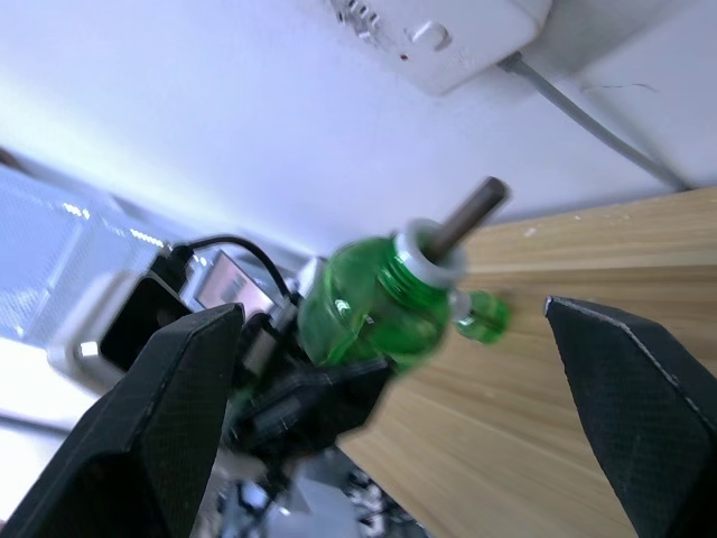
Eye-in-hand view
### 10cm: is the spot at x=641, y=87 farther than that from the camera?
yep

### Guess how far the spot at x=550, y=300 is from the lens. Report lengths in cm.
It's about 10.8cm away.

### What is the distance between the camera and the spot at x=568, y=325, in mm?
97mm from the camera.

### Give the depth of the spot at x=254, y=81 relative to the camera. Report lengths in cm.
35.8cm, roughly.

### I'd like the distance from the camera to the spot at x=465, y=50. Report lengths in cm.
Close to 20.7cm.

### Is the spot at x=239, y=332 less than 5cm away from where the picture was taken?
nope

